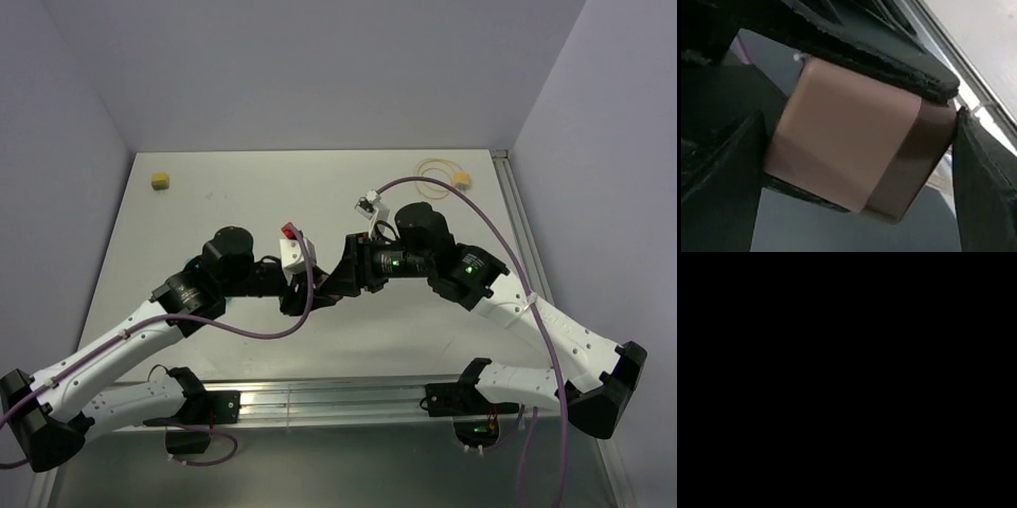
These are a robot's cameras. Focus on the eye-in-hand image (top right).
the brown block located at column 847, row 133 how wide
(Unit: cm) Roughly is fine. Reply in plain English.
The brown block located at column 847, row 133: about 4 centimeters.
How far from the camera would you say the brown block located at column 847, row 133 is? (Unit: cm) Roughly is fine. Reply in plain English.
Roughly 14 centimeters.
